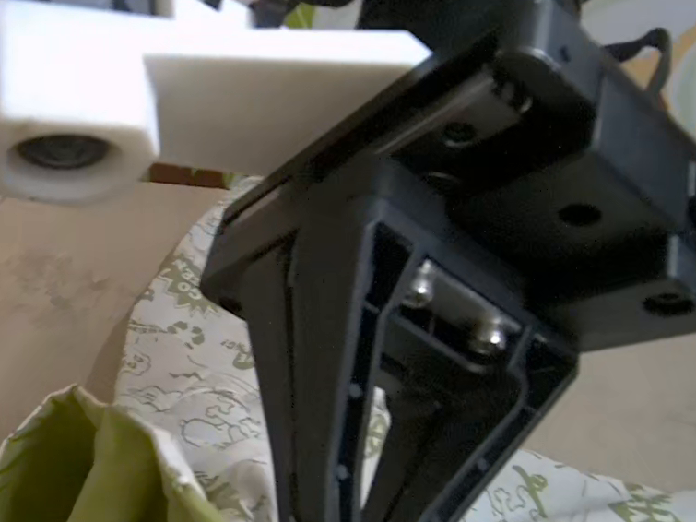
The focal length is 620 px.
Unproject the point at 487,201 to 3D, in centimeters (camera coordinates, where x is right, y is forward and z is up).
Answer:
(2.5, 13.9, 1.0)

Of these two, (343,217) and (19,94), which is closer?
(19,94)

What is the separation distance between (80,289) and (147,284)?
2.25 inches

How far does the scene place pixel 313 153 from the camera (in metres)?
0.156

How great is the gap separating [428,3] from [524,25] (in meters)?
0.054

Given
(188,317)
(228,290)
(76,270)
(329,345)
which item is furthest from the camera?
(76,270)

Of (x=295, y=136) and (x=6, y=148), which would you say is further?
(x=295, y=136)

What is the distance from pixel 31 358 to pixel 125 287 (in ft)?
0.352

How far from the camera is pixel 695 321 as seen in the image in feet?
0.472

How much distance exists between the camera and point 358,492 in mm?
125

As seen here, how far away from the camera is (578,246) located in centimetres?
14.5

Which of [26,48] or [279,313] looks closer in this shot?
[26,48]

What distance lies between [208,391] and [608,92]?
32.7cm

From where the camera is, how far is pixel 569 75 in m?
0.123

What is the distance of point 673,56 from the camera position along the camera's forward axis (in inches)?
24.74

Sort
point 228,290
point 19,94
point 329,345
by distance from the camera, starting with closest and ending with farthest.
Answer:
point 19,94
point 329,345
point 228,290

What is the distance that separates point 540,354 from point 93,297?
41.3 cm

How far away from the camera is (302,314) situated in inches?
5.32

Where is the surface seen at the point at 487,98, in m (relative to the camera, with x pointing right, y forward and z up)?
(0.022, 0.128, 0.026)

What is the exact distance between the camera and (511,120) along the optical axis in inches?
5.18

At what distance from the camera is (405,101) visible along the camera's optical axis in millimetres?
139

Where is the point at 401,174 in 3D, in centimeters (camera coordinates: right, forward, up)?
(0.9, 13.4, 1.5)

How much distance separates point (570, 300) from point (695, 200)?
2.6 centimetres
